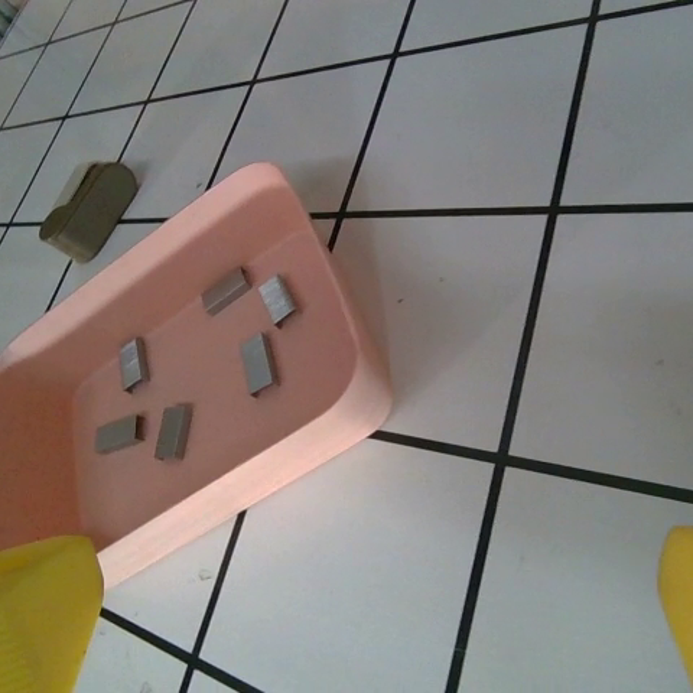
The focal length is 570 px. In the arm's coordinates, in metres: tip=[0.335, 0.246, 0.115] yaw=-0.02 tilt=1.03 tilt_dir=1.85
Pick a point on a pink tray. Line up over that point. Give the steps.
Pink tray: at (241, 494)
Spot straight below the gripper: (522, 606)
Error right in the picture: about -0.093 m
Error up in the picture: about 0.041 m
Picture right, in the arm's axes = (cos(yaw), sin(yaw)) = (cos(-0.02), sin(-0.02)) = (1.000, -0.020)
Picture up, in the arm's axes = (-sin(yaw), cos(yaw)) = (0.020, 1.000)
Move = error right * picture right + error up * picture up = -0.093 * (1.000, -0.020) + 0.041 * (0.020, 1.000) = (-0.092, 0.043) m
New position = tip + move = (0.335, 0.246) + (-0.092, 0.043) = (0.243, 0.289) m
Distance to move = sqrt((-0.092)^2 + 0.043^2) = 0.102 m
Lined up to begin with (within 0.02 m)? 0.102 >= 0.02, so no
